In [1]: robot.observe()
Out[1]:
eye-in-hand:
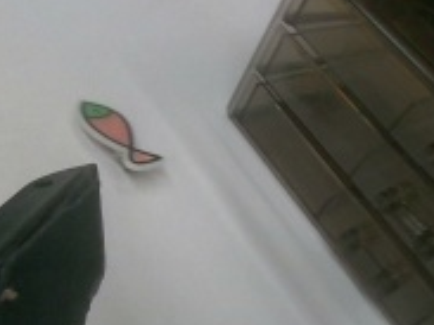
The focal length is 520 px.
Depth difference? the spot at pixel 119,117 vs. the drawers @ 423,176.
I'd say 55 mm.
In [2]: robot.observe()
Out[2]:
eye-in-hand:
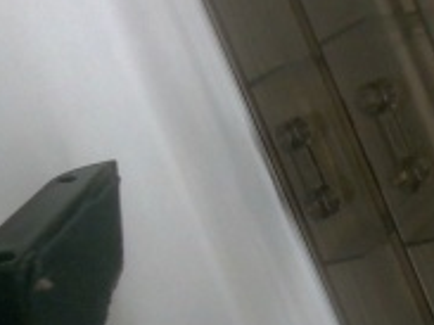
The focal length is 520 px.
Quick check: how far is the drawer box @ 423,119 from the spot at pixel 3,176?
Approximately 115 mm.
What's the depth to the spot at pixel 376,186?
Roughly 163 mm from the viewpoint.
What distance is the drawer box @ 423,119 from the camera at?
Roughly 148 mm.
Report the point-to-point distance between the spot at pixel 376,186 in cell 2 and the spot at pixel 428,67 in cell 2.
About 41 mm.
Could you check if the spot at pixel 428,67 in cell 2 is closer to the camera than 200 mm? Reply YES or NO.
YES
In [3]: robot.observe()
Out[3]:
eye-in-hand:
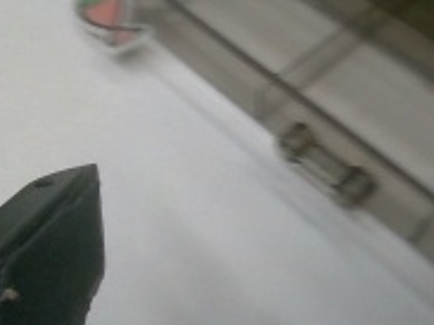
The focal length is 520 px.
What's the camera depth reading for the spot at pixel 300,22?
The spot at pixel 300,22 sits about 229 mm away.
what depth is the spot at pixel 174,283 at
It's about 162 mm away.
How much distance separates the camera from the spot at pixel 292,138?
Around 171 mm.
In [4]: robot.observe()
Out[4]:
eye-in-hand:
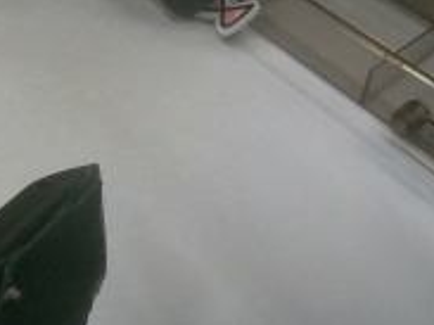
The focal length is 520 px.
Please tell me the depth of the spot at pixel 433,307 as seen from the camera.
Roughly 148 mm.
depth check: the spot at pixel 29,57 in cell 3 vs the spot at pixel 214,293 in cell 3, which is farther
It's the spot at pixel 29,57 in cell 3.
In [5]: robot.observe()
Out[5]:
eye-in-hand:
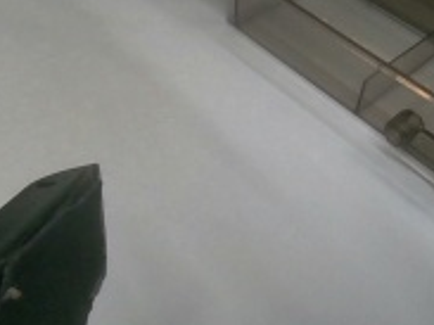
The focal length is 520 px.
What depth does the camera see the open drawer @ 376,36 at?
Maybe 237 mm.
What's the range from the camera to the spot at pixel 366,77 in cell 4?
189 mm or so.
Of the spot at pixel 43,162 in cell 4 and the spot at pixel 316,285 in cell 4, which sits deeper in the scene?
The spot at pixel 43,162 in cell 4 is further.
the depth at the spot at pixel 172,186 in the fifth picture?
Depth: 180 mm.
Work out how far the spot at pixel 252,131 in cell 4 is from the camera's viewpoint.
Maybe 191 mm.
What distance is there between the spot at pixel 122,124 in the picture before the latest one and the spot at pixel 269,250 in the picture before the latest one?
I'd say 73 mm.
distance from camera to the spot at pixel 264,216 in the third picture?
It's roughly 174 mm from the lens.
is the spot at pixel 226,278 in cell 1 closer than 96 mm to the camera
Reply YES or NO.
NO
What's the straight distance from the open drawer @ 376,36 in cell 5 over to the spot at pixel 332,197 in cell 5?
The distance is about 99 mm.
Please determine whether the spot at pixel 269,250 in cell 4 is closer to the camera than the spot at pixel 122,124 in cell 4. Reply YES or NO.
YES
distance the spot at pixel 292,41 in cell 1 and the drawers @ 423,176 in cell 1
Roughly 91 mm in a straight line.
